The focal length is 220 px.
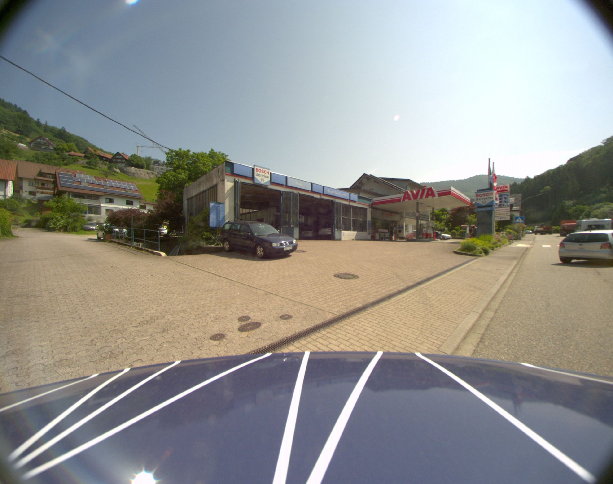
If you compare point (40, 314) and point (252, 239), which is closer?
point (40, 314)

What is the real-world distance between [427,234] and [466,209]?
2976 cm

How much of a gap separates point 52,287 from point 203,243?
720 centimetres

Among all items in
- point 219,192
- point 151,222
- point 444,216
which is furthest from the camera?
point 444,216

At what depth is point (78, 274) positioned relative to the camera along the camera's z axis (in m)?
6.44

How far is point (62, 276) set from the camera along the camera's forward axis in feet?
20.1

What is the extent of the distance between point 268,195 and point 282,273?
13.6m

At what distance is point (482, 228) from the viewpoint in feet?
55.5

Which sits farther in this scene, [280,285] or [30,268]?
[30,268]

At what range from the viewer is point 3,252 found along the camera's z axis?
9.48 metres

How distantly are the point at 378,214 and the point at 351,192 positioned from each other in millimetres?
6114

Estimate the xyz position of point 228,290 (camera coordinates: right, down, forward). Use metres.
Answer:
(-1.99, 1.15, 5.39)

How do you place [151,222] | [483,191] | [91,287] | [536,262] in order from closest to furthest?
[91,287], [536,262], [483,191], [151,222]

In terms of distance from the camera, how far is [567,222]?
46.4m

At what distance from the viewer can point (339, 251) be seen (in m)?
11.7

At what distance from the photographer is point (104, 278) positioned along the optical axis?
6173 millimetres

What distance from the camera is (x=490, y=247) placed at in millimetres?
12977

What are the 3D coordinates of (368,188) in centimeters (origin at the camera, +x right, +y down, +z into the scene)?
(743, -676, 2618)

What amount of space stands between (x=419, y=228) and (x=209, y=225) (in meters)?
20.4

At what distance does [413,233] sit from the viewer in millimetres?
32264

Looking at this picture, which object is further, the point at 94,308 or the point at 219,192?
the point at 219,192

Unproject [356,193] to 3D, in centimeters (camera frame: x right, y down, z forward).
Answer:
(510, -526, 2235)

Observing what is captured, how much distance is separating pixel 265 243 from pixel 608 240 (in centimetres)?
1348
